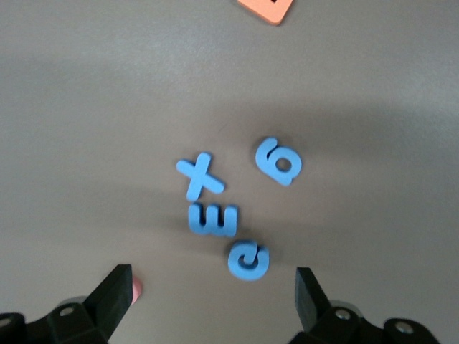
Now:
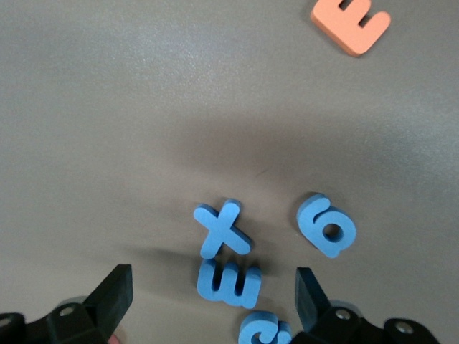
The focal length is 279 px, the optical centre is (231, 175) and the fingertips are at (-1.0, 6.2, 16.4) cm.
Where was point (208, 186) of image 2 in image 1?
[184, 144]
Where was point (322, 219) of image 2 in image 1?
[273, 155]
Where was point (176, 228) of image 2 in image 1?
[165, 180]
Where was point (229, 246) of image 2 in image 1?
[207, 188]
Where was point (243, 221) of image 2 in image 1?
[215, 166]
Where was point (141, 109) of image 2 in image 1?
[125, 92]
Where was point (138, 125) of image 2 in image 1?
[125, 105]
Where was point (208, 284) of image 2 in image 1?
[197, 221]
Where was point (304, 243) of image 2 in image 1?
[265, 178]
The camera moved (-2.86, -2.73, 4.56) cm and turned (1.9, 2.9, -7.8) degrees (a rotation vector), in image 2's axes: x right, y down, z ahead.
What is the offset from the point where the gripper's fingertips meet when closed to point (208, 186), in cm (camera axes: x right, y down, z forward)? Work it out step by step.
Match in image 1: (184, 144)
Lens distortion: small
With the camera's turn undone = (184, 144) rotated by (-1.9, -2.9, 7.8) degrees = (174, 146)
Disparity in y = 146 - 186 = -40 px
Pixels from centre = 146 - 175 = -29 px
Depth = (focal length * move down - pixels from centre * move ahead) / disparity = (279 * (-2.73) - (-29) * 4.56) / (-40) = (-761.67 - (-132.24)) / (-40) = -629.43 / (-40) = 15.7 cm
Right of the camera = (x - centre x) * depth / focal length = (208 - 231) * 15.7 / 279 = -1.3 cm
Down from the camera = (y - centre y) * depth / focal length = (186 - 175) * 15.7 / 279 = 0.6 cm
From the fingertips = (right, down, depth) - fingertips = (-1.3, 0.6, 15.7) - (-1.0, 6.2, 16.4) = (-0.3, -5.6, -0.7) cm
Between the fingers? no
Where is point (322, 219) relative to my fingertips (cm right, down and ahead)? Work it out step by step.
Match in image 1: (273, 155)
Lens distortion: small
With the camera's turn undone = (273, 155) rotated by (-1.9, -2.9, 7.8) degrees = (260, 169)
Disparity in x = 260 - 322 = -62 px
Pixels from centre = 260 - 231 = 29 px
Depth = (focal length * move right - pixels from centre * move ahead) / disparity = (279 * (-2.86) - 29 * 4.56) / (-62) = (-797.94 - 132.24) / (-62) = -930.18 / (-62) = 15.0 cm
Right of the camera = (x - centre x) * depth / focal length = (322 - 231) * 15.0 / 279 = 4.9 cm
Down from the camera = (y - centre y) * depth / focal length = (219 - 175) * 15.0 / 279 = 2.4 cm
From the fingertips = (right, down, depth) - fingertips = (4.9, 2.4, 15.0) - (-1.0, 6.2, 16.4) = (5.9, -3.8, -1.4) cm
Between the fingers? no
